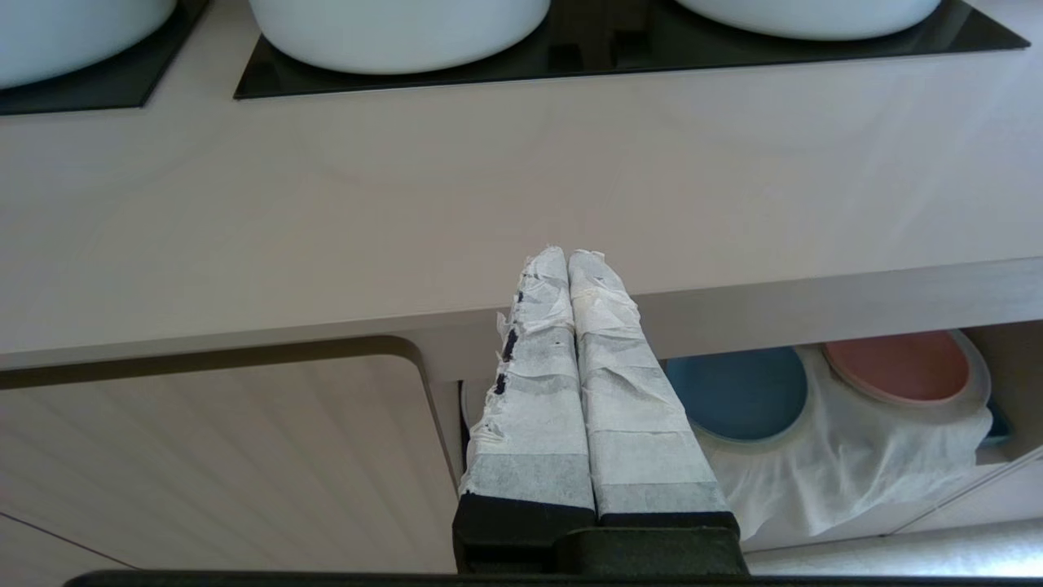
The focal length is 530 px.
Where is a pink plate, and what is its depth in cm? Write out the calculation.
Pixel: (896, 368)
Edges: (840, 375), (968, 362)
Apparent span = √((968 - 840)² + (375 - 362)²) = 129 px
Actual span ≈ 19.6 cm
Depth = focal length · actual span / apparent span = 530 · 19.6 / 129 = 80.5 cm
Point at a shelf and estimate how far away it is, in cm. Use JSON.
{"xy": [1006, 368], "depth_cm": 78.6}
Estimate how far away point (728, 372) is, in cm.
80.3
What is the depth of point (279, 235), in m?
0.388
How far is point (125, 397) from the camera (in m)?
0.376
